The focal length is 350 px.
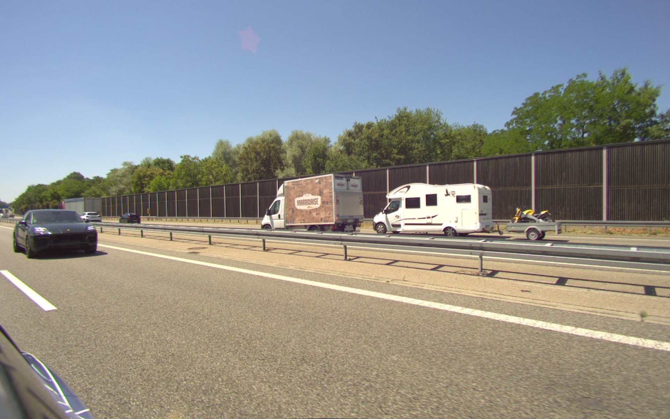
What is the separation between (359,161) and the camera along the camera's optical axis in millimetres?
40268

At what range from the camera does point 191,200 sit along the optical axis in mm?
57917

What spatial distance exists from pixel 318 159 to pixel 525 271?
34.0m

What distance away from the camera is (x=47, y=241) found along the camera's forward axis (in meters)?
14.3

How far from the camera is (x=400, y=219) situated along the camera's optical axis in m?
13.4

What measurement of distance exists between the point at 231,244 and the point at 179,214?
49.8 m

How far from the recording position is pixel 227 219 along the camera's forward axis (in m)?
50.8

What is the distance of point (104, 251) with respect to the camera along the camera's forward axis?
1417 centimetres

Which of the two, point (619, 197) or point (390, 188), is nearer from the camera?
point (390, 188)

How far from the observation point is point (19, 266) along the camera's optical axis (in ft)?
33.3

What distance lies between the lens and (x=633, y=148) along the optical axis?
2110cm

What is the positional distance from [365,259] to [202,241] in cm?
1088

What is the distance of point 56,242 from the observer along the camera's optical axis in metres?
14.6

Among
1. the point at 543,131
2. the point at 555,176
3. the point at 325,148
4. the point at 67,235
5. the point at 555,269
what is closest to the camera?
the point at 555,269

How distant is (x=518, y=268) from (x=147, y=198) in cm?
7431

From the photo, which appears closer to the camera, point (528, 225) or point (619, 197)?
point (528, 225)

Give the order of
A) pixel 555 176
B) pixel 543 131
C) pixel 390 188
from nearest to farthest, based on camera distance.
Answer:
1. pixel 390 188
2. pixel 555 176
3. pixel 543 131

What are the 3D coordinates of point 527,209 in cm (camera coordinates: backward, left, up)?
(-1589, -902, -4)

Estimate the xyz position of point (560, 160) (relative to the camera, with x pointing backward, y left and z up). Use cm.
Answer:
(-2353, -1563, 315)

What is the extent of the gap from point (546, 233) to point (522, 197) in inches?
81.7

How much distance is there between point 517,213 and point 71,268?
17.3 m

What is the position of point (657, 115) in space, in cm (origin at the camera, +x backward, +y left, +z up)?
(-2859, -2694, 739)

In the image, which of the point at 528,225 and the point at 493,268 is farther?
the point at 528,225
